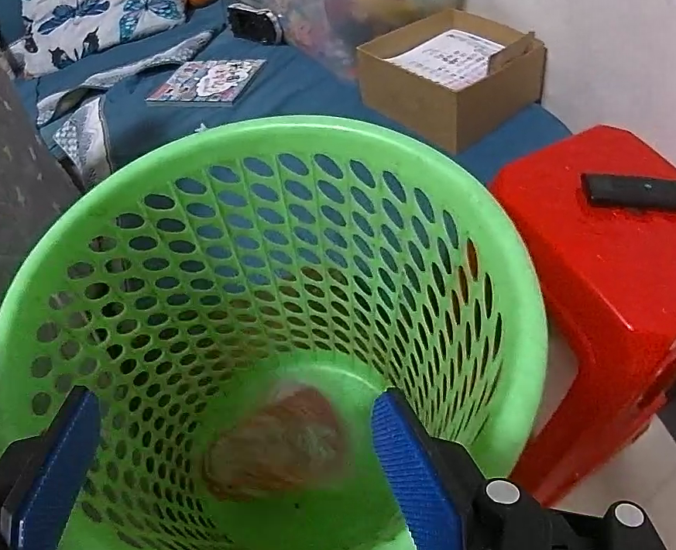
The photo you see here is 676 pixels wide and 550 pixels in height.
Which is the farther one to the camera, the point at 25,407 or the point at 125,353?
the point at 125,353

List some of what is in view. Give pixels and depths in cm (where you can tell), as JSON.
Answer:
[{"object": "picture book", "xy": [205, 82], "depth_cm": 89.3}, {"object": "cardboard box", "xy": [457, 82]}, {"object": "black remote", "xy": [639, 194], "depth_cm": 44.8}, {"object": "blue bed", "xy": [310, 82], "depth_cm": 83.9}, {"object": "red stool", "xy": [619, 268], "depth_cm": 40.9}, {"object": "basket", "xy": [15, 330], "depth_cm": 20.6}]

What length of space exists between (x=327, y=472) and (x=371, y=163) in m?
0.243

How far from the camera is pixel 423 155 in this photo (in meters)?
0.255

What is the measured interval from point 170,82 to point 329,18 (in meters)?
0.387

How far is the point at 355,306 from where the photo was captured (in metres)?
0.380

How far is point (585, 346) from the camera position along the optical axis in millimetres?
425

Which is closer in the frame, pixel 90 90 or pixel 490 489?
pixel 490 489

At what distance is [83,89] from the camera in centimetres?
99.9

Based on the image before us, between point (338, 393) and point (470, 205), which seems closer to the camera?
point (470, 205)

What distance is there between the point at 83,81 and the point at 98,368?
109.3cm

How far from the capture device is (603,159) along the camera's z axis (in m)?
0.510

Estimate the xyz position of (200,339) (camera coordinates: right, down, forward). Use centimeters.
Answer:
(-10.9, 5.2, 37.0)

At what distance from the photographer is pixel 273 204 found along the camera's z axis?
0.324m

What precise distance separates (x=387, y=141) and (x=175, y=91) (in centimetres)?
77.8

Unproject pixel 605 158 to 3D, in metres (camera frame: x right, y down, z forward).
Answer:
(0.338, -0.137, 0.510)

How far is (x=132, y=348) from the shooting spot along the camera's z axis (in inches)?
12.08

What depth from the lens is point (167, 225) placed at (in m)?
0.303
